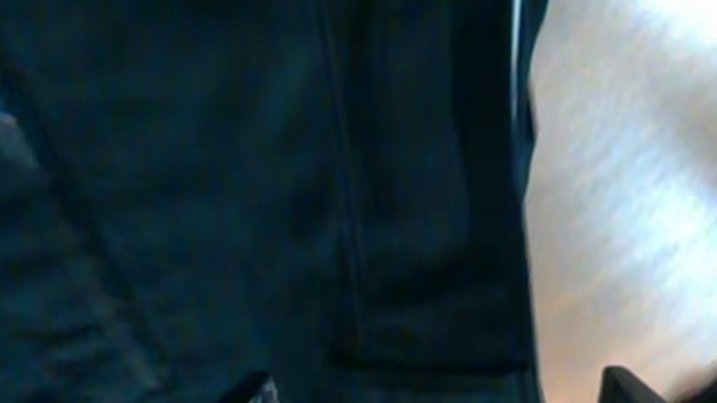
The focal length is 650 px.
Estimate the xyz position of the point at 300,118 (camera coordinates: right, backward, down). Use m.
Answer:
(-0.015, -0.174, -0.022)

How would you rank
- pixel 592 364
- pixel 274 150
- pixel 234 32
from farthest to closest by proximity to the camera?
pixel 592 364 > pixel 274 150 > pixel 234 32

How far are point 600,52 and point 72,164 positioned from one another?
0.489ft

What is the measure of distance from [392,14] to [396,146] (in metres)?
0.038

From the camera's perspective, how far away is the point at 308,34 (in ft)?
0.525

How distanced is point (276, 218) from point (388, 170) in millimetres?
36

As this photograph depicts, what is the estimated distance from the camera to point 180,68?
0.524 ft

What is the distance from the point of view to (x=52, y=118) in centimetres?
16.2

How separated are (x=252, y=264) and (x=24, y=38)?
8.6 centimetres

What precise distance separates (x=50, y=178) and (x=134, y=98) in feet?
0.103

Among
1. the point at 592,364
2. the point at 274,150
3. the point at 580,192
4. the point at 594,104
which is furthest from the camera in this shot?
the point at 592,364

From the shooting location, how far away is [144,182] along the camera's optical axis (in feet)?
0.588

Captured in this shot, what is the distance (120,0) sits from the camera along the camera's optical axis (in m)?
0.147

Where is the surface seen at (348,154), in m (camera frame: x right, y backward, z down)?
(-0.002, -0.182, -0.013)

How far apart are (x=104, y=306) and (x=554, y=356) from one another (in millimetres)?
181

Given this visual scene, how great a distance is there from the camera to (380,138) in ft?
0.591

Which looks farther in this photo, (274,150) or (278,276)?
(278,276)

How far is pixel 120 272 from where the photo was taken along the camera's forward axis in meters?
0.195

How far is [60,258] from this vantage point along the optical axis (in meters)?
0.188

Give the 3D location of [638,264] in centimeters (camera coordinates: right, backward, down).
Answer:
(11.5, -25.5, 2.6)

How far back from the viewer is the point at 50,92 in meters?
0.158

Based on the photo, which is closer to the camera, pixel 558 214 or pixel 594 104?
pixel 594 104

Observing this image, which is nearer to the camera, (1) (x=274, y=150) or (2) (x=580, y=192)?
(1) (x=274, y=150)
